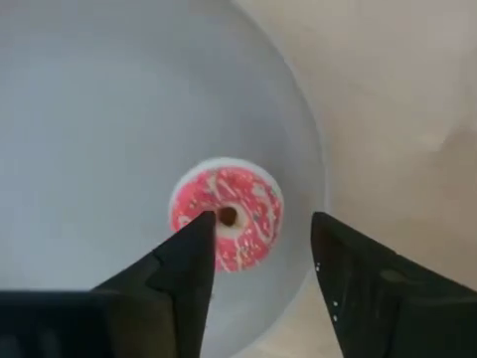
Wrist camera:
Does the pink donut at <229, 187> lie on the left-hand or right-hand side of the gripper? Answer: left
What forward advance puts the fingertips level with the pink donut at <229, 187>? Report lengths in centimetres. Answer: 1.9 centimetres
